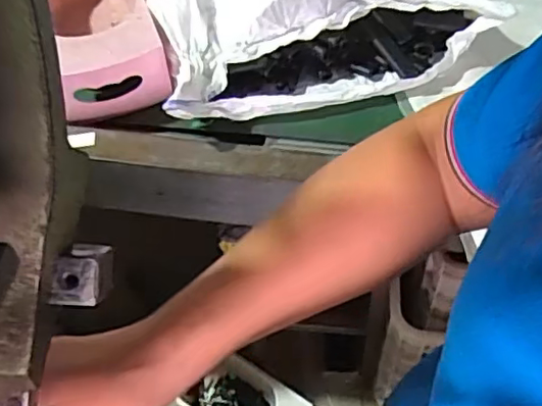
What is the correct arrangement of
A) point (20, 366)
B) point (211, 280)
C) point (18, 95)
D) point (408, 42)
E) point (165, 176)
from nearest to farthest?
point (18, 95) → point (20, 366) → point (211, 280) → point (165, 176) → point (408, 42)

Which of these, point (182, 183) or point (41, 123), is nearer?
point (41, 123)

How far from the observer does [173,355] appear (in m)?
0.332

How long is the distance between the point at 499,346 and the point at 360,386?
49.23 inches

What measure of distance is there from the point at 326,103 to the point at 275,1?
5.61 inches

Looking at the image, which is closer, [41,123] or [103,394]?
[41,123]

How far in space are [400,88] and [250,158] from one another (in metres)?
0.220

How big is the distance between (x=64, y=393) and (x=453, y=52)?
2.170 feet

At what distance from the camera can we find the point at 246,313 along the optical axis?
34.8 centimetres

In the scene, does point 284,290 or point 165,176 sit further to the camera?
point 165,176

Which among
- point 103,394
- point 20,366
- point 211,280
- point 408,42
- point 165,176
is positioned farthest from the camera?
point 408,42

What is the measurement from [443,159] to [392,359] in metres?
0.964

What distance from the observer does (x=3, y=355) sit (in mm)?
253

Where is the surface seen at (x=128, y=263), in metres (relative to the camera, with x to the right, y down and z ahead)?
(-0.340, 0.141, 1.532)

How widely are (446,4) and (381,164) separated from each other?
19.65 inches

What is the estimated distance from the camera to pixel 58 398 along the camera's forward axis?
1.028 ft

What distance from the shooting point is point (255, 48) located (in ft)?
2.540

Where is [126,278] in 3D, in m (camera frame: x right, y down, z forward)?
(-0.349, 0.179, 1.556)

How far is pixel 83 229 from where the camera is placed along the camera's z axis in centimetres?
146.4

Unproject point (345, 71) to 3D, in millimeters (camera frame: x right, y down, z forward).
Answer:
(101, -177, 827)

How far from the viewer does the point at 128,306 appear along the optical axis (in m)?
1.569

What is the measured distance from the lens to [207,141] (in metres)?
0.766

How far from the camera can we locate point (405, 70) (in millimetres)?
846
